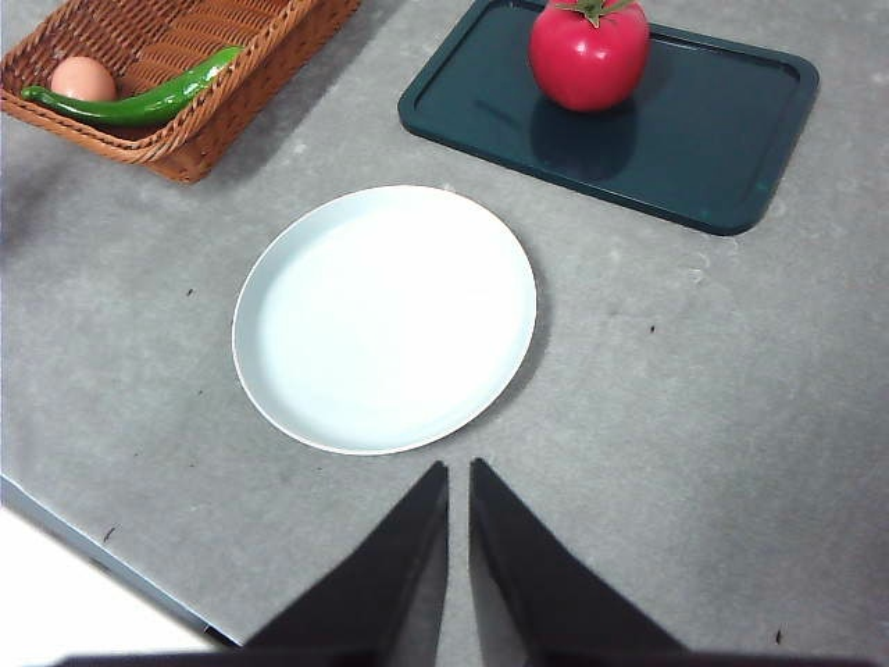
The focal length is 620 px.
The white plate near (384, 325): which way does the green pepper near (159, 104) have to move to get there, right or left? right
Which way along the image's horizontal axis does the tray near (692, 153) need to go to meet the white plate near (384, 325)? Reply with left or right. left
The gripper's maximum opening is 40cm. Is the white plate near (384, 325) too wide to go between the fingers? no
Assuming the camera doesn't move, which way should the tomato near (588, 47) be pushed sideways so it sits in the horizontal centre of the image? left
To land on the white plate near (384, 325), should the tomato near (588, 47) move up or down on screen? down
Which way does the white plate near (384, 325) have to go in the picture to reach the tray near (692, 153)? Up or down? up
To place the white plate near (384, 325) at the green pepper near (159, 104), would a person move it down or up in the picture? up
